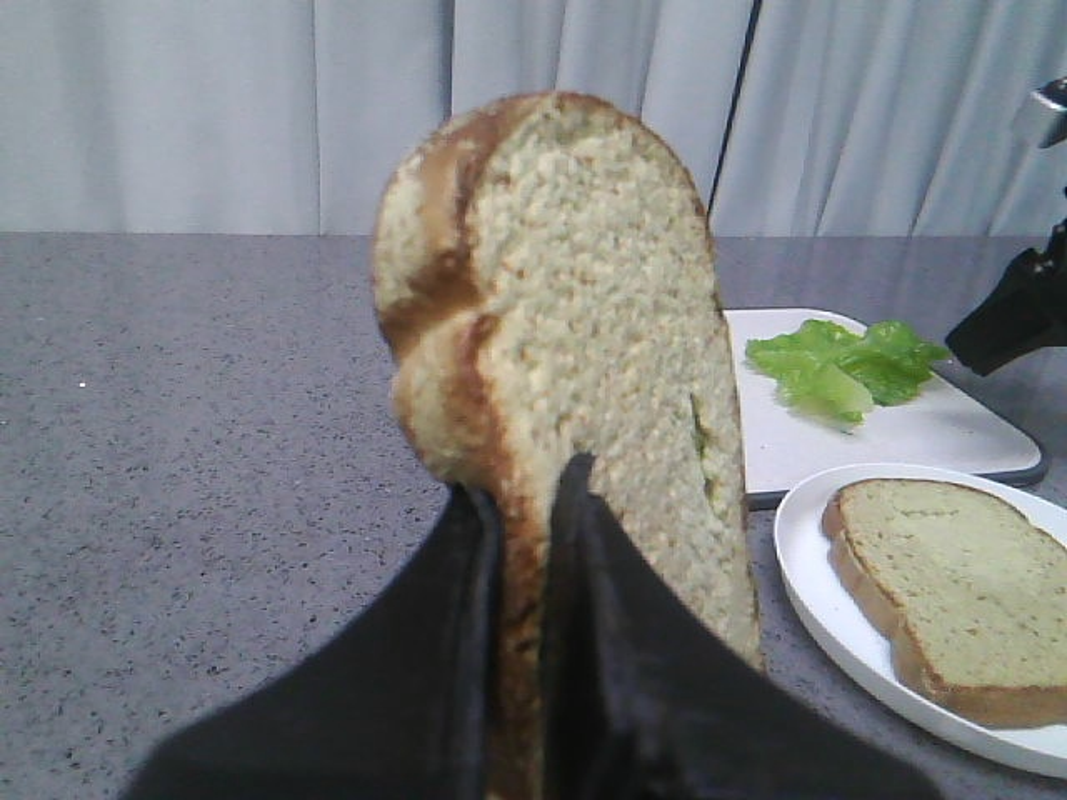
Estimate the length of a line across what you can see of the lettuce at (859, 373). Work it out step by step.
Actual size ≈ 10.8 cm
Edges: (766, 373), (931, 373)
Apparent size = 931 - 766 = 165 px
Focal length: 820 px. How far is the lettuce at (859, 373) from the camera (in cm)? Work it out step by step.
Depth = focal length × actual size / apparent size = 820 × 10.8 / 165 = 53.7 cm
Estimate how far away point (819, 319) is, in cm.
68.5
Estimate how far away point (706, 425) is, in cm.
16.9
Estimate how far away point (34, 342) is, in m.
0.517
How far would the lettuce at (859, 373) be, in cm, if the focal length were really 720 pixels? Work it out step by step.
Depth = focal length × actual size / apparent size = 720 × 10.8 / 165 = 47.1 cm
